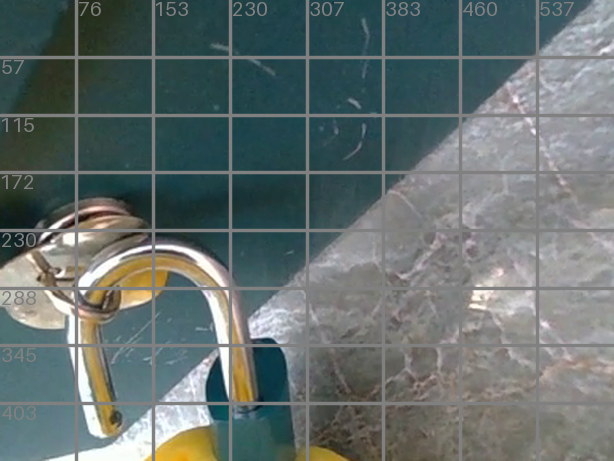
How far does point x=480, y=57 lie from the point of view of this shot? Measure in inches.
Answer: 3.0 inches.
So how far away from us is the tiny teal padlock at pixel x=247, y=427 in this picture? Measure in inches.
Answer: 3.0 inches.
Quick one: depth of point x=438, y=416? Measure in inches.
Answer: 3.4 inches.
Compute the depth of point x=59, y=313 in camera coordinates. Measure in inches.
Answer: 2.8 inches.
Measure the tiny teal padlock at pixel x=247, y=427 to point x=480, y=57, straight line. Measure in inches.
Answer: 2.1 inches.
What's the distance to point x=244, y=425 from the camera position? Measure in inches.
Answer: 3.0 inches.
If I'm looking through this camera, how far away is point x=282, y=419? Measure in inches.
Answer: 3.1 inches.
